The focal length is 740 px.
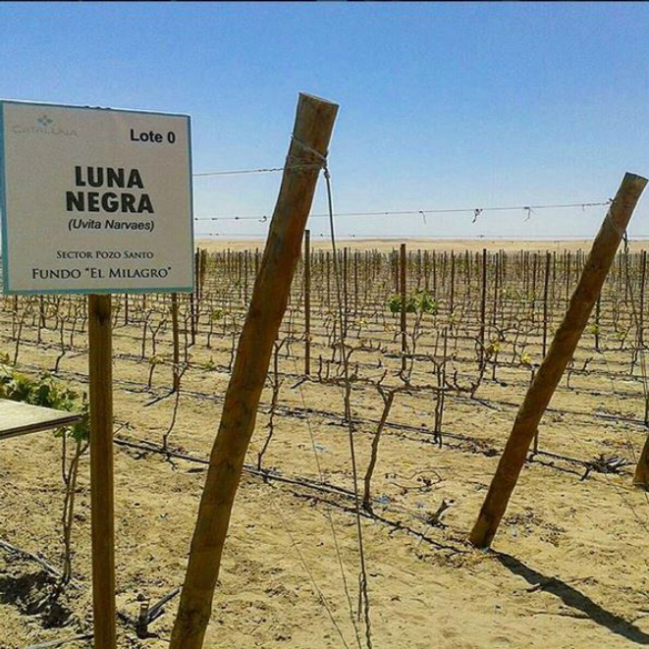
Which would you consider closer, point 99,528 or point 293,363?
point 99,528

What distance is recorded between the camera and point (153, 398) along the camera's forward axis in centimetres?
764

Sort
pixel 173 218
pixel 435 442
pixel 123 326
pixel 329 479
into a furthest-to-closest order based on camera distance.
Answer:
pixel 123 326 > pixel 435 442 > pixel 329 479 > pixel 173 218

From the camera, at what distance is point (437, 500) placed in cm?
484

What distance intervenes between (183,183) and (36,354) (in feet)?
29.5

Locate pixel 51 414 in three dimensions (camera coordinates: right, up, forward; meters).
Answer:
(-0.95, -0.31, 2.56)

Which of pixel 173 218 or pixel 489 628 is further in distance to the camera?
pixel 489 628

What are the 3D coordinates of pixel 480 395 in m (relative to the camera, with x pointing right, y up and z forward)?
(1.69, -0.77, 8.02)

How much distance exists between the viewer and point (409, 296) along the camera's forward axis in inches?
501

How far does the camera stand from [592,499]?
16.1 ft

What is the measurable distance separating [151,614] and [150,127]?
222cm

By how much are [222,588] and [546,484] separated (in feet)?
8.44

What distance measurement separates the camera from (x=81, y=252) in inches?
83.2

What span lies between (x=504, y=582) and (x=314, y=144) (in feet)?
8.52

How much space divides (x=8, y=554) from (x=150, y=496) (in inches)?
42.9

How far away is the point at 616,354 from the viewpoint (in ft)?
35.5

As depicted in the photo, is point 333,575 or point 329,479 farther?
point 329,479

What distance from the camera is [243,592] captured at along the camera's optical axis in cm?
359

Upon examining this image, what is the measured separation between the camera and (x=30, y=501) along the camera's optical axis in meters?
4.60

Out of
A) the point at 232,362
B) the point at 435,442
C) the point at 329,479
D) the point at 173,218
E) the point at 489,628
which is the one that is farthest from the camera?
the point at 232,362

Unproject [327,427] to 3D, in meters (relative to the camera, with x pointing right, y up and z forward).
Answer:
(0.03, -0.93, 6.63)

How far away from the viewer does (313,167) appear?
84.4 inches

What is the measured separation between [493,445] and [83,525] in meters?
3.34
